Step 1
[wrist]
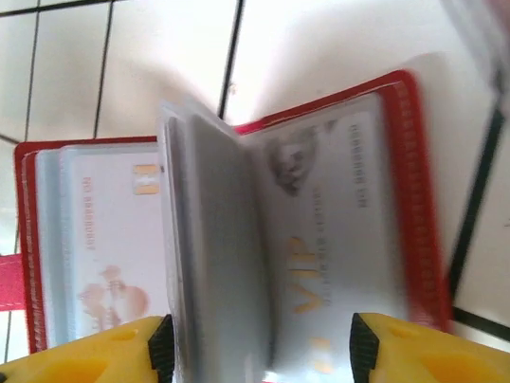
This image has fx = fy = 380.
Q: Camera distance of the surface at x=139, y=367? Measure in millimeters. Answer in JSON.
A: {"answer_mm": 70}
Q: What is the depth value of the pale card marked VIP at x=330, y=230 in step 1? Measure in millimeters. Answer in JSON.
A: {"answer_mm": 121}
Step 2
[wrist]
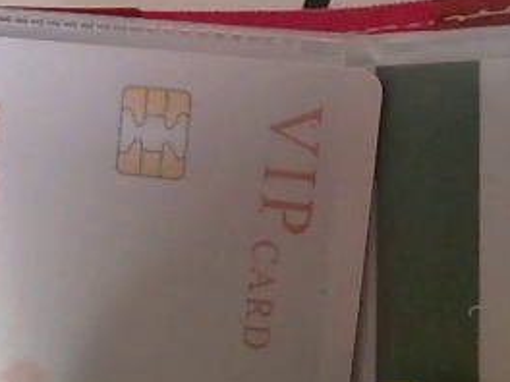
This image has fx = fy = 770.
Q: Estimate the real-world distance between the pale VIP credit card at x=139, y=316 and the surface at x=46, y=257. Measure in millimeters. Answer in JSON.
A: {"answer_mm": 14}
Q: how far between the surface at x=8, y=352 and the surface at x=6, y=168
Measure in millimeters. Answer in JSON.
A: {"answer_mm": 23}
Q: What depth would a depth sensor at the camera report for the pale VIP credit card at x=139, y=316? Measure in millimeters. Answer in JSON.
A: {"answer_mm": 95}
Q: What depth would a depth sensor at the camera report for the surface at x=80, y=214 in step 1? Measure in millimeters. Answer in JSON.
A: {"answer_mm": 129}
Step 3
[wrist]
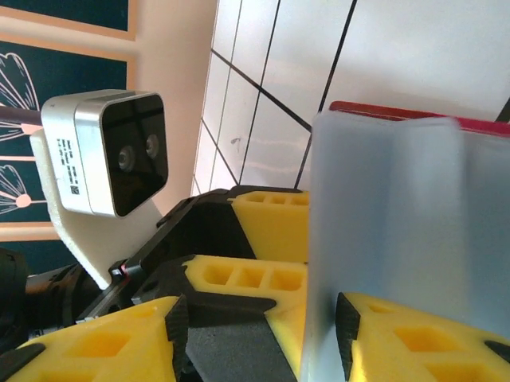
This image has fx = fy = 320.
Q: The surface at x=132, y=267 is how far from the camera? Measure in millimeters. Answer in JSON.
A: {"answer_mm": 120}
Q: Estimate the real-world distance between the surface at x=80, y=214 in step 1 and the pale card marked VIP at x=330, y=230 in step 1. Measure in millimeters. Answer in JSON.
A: {"answer_mm": 85}
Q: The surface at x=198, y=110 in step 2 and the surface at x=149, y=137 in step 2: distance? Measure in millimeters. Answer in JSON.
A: {"answer_mm": 7}
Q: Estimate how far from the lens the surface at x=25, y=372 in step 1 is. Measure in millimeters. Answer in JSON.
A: {"answer_mm": 64}
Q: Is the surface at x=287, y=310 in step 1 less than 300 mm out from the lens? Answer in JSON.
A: {"answer": true}
